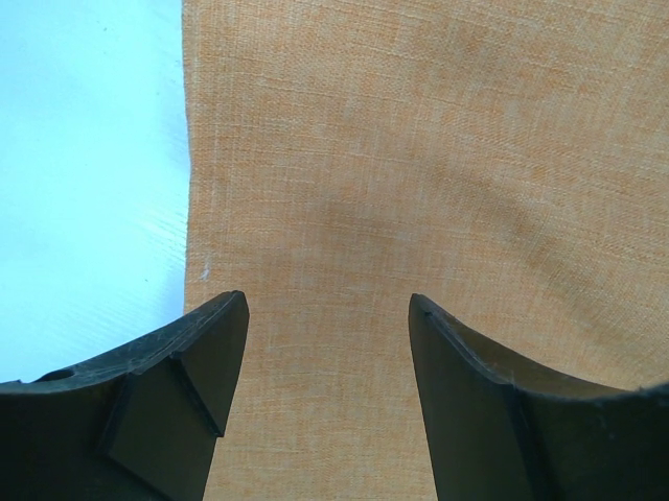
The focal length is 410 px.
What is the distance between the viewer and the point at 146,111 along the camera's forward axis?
22.7cm

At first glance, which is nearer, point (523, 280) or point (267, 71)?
point (267, 71)

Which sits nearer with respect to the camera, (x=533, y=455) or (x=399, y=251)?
(x=533, y=455)

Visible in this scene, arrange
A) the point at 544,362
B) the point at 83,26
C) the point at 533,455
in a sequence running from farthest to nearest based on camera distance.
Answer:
the point at 544,362
the point at 83,26
the point at 533,455

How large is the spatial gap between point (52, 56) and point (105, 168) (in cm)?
6.2

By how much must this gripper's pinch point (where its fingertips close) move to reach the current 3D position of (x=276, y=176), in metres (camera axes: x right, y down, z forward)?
(-0.028, -0.059, 0.082)

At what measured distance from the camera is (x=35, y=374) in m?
0.266

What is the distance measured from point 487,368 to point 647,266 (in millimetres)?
226

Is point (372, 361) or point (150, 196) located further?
point (372, 361)

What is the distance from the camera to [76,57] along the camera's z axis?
0.219 meters

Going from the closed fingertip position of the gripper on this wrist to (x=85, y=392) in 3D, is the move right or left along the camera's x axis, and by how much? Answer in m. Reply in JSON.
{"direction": "left", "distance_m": 0.031}

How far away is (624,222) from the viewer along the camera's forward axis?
0.232 m

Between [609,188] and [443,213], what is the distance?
3.76 inches

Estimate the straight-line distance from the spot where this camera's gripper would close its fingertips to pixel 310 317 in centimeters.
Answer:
10.6

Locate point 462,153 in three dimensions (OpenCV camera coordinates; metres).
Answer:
(0.072, -0.055, 0.225)

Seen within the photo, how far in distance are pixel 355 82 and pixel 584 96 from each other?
0.126m

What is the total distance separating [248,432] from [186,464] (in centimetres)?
18.9

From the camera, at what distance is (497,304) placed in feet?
0.828

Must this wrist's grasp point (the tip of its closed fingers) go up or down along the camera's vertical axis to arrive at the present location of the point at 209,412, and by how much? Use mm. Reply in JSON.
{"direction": "down", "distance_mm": 27}

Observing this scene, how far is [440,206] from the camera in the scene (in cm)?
23.5

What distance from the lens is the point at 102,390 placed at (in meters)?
0.061

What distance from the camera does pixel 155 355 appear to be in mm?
85

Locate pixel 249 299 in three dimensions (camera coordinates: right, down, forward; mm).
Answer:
(-51, 28, 249)

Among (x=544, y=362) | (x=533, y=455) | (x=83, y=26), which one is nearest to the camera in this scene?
(x=533, y=455)

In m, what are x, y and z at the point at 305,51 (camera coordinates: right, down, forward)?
(-0.015, -0.107, 0.217)

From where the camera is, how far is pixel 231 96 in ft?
0.737
